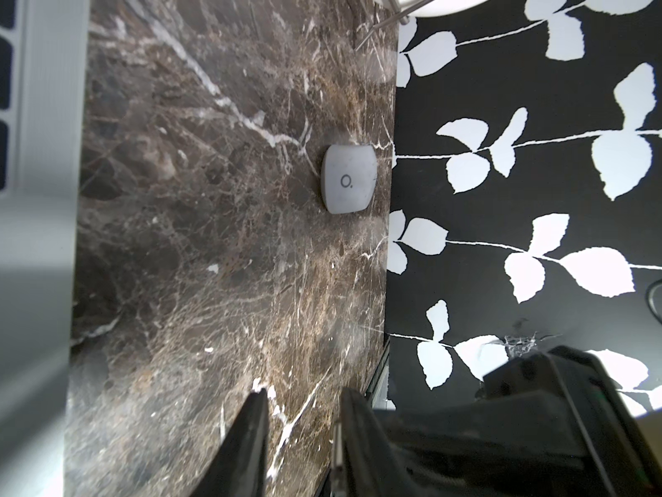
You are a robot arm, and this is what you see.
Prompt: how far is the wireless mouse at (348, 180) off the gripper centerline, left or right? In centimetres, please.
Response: right 4.2 cm

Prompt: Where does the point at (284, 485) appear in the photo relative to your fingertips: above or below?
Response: below

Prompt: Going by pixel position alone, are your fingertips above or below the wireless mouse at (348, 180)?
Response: below

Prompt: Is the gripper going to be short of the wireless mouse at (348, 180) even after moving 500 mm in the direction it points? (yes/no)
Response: no

